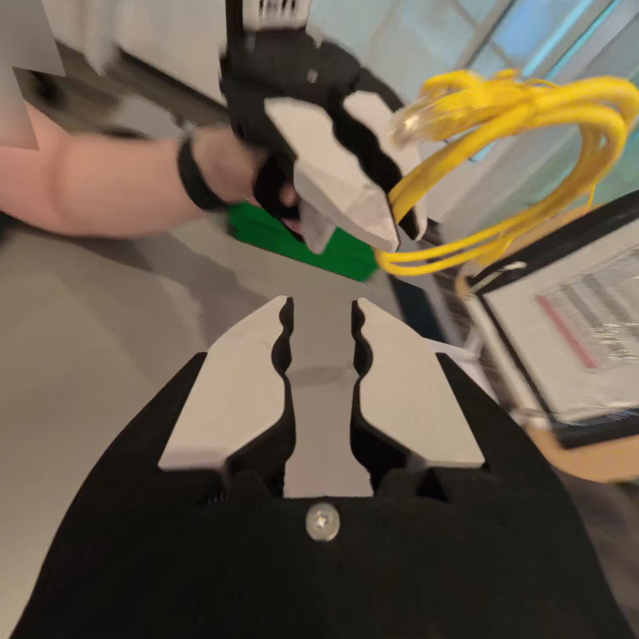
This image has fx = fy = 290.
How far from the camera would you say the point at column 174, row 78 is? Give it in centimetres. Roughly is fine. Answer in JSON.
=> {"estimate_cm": 233}
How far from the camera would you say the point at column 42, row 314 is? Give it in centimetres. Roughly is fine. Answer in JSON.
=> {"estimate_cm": 29}
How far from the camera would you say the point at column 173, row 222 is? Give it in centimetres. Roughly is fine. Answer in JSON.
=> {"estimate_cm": 31}
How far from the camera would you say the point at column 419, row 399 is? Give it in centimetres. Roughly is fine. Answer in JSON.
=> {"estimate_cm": 8}
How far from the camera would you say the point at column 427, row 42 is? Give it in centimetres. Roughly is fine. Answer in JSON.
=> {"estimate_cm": 230}
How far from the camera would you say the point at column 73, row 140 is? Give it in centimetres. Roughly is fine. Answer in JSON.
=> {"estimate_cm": 29}
